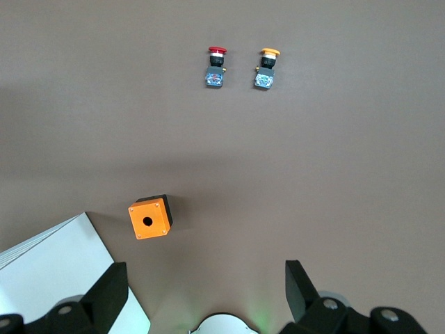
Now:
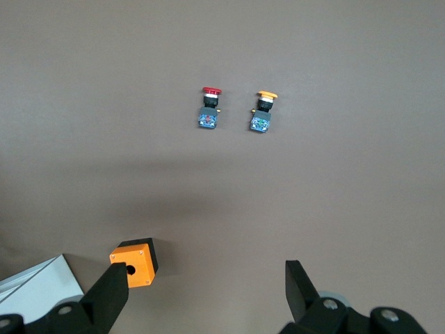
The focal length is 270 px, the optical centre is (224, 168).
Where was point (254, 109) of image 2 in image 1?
[258, 66]
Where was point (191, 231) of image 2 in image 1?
[202, 186]
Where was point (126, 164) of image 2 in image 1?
[139, 125]
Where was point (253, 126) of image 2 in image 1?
[257, 83]
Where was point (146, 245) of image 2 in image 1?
[161, 199]
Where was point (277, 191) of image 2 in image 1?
[282, 145]
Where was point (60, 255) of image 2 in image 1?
[83, 213]
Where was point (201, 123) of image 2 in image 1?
[209, 82]
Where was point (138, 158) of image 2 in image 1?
[150, 119]
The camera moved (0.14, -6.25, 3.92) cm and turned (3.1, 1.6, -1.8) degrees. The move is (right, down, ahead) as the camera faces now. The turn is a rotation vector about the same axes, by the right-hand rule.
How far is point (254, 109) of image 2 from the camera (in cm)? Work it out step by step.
In image 1: (258, 66)
Lens distortion: small
With the camera's turn undone = (258, 66) rotated by (-3.1, -1.6, 1.8) degrees = (253, 84)
Disparity in y = 84 - 109 = -25 px
Pixels from centre = 84 - 168 = -84 px
Depth = (focal length * move down - pixels from centre * move ahead) / disparity = (270 * (-6.25) - (-84) * 3.92) / (-25) = (-1687.5 - (-329.28)) / (-25) = -1358.22 / (-25) = 54.3 cm
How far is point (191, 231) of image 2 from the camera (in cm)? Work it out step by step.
In image 1: (202, 186)
Lens distortion: small
With the camera's turn undone = (202, 186) rotated by (-3.1, -1.6, 1.8) degrees = (193, 200)
Disparity in y = 200 - 231 = -31 px
Pixels from centre = 200 - 168 = 32 px
Depth = (focal length * move down - pixels from centre * move ahead) / disparity = (270 * (-6.25) - 32 * 3.92) / (-31) = (-1687.5 - 125.44) / (-31) = -1812.94 / (-31) = 58.5 cm
